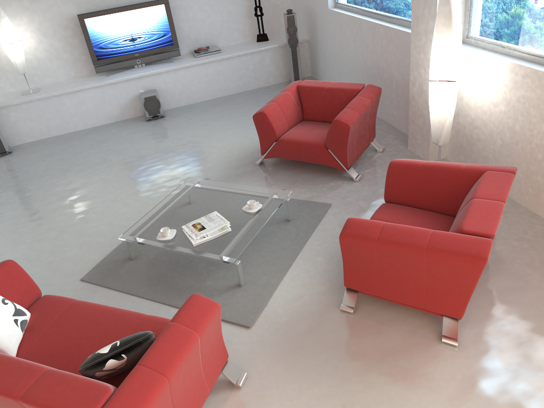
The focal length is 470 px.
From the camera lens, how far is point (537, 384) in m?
2.71

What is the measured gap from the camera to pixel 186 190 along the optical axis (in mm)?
4618

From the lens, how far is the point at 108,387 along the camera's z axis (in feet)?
7.20

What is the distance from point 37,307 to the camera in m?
3.25

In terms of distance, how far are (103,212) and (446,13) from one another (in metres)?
3.82

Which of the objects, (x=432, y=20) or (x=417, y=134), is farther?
(x=417, y=134)

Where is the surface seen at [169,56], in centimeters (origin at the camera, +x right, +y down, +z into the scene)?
(-165, -238, 758)

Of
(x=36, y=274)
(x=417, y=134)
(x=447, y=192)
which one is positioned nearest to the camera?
(x=447, y=192)

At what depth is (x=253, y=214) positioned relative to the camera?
4.09 m

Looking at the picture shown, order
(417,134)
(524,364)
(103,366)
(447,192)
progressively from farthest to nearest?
(417,134)
(447,192)
(524,364)
(103,366)

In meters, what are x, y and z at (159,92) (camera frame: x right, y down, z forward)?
(-1.78, -1.76, 7.45)

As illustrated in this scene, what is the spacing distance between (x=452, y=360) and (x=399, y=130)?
3503 millimetres

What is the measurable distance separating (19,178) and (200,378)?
4640mm

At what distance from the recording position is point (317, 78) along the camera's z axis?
7.91 m

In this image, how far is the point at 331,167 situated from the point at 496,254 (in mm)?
2080

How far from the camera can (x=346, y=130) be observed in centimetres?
464

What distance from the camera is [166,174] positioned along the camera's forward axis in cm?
563

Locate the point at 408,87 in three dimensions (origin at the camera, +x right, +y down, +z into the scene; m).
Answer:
(1.56, -1.34, 5.40)

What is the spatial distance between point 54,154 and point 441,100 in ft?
16.9

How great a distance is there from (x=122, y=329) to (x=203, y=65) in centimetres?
541

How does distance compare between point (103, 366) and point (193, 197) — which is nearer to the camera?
point (103, 366)

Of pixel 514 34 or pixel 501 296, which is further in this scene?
pixel 514 34

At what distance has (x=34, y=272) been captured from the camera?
4.28 meters
